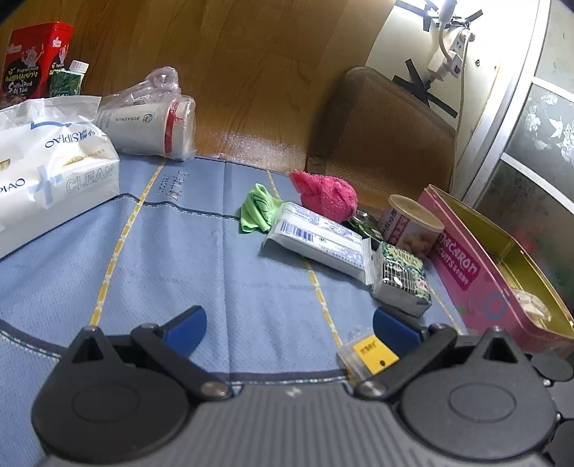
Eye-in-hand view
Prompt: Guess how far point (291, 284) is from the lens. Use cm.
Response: 20.6cm

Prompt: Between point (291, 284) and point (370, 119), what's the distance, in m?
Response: 0.386m

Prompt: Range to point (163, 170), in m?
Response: 0.289m

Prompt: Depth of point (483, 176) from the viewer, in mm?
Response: 594mm

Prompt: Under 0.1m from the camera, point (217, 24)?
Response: Nope

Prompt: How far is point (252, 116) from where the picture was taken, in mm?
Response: 418mm

